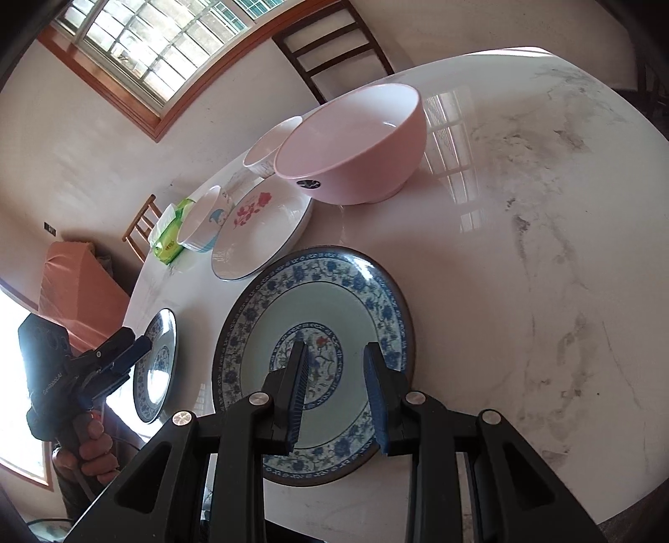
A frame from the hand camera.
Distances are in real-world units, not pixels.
measured distance the spot at x=505, y=161 to the spot at x=232, y=380 ... 0.339m
farther item, the spot at x=255, y=355 vs the spot at x=186, y=331 ... The spot at x=186, y=331
the spot at x=232, y=380/the spot at x=422, y=422 closer to camera ... The spot at x=422, y=422
sensor-to-spot at x=348, y=269 distance ... 0.205m
sensor-to-spot at x=232, y=261 distance ... 0.320m
the spot at x=505, y=161 distance from viewpoint ... 0.185m
measured distance the spot at x=232, y=261 to the spot at x=186, y=331 ... 0.137m
